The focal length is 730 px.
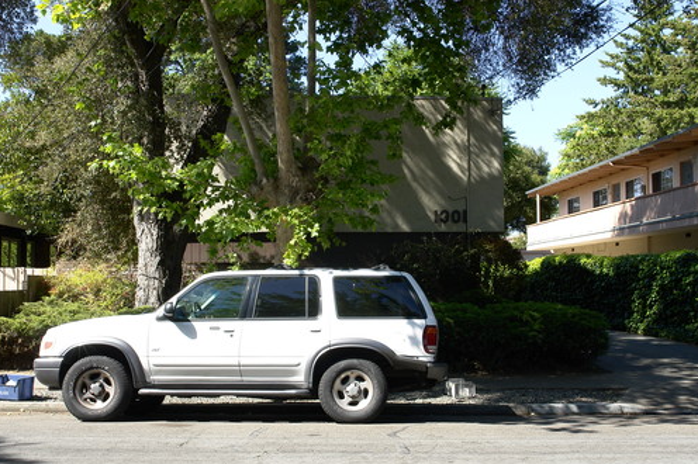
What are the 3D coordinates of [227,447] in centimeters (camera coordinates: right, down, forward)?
(-130, 232, 782)

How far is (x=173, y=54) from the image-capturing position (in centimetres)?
1577

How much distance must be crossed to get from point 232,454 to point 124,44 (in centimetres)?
949

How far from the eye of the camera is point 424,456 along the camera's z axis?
737cm

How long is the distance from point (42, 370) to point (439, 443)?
5.04 m

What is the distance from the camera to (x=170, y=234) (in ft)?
47.3

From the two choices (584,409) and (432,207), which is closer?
(584,409)

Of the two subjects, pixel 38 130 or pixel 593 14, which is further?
pixel 38 130

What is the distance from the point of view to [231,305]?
9200 mm

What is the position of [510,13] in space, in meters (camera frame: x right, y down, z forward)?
(3.06, -4.15, 13.97)

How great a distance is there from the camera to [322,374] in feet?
29.8

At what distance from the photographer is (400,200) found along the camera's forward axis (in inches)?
745

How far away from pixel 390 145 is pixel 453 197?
6780 mm

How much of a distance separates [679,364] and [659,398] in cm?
321

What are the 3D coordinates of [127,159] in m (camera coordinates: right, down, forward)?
(-3.31, -1.08, 10.98)

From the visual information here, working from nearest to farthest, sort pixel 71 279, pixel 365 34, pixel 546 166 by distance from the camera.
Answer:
pixel 365 34
pixel 71 279
pixel 546 166

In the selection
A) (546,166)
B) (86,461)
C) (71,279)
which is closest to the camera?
(86,461)

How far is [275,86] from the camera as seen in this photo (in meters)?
11.3

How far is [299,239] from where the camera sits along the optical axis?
10.5 meters

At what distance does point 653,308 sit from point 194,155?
11816 millimetres

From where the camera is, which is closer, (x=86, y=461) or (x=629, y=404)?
(x=86, y=461)

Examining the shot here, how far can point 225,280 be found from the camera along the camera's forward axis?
9339 millimetres

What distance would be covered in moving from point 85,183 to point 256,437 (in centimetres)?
1075
